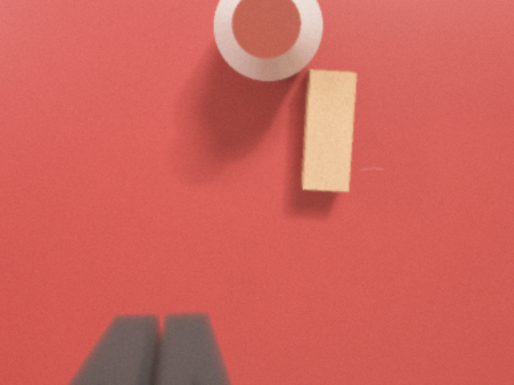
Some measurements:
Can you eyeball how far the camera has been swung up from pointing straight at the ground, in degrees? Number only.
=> 12
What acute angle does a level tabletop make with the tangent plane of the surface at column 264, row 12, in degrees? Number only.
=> 0
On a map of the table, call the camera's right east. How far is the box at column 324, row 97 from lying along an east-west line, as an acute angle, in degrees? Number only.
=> 87
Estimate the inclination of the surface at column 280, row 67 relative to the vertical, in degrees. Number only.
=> 31
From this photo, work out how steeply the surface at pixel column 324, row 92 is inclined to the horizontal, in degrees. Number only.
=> 0
